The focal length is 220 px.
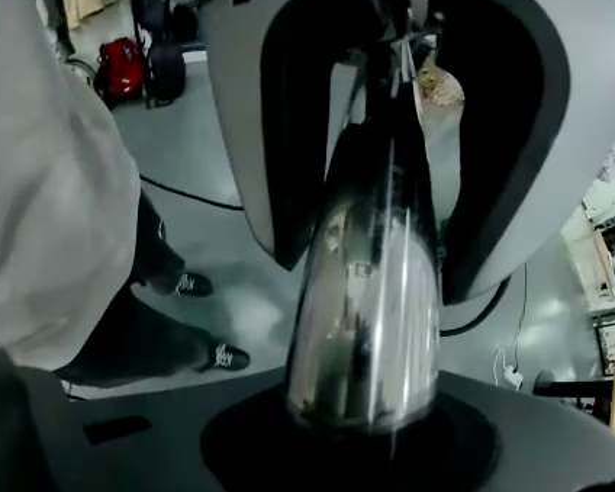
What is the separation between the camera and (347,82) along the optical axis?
1961mm

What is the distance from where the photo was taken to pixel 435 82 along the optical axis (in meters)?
1.976

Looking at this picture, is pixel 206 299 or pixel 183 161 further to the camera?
pixel 183 161

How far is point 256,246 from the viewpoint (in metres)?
1.142

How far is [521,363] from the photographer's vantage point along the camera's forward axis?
109.6cm

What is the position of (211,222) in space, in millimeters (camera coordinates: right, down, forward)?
(-506, -121, 1148)

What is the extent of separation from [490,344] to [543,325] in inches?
37.14

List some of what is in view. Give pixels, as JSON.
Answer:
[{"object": "wand", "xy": [367, 285]}, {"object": "red backpack", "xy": [116, 68]}]

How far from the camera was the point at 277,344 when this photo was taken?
976 millimetres

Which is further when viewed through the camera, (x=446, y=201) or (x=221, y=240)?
(x=446, y=201)

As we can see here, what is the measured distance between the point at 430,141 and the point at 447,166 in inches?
12.52

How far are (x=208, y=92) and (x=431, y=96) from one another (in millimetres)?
2429

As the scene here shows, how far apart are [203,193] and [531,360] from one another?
8.965 ft

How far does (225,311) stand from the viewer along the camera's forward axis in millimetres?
996

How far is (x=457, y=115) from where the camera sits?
7.585 ft

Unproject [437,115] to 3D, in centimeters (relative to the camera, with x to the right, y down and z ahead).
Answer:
(148.3, -161.4, 213.6)

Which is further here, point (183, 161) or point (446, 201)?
point (446, 201)

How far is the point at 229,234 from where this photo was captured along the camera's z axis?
114.1 cm
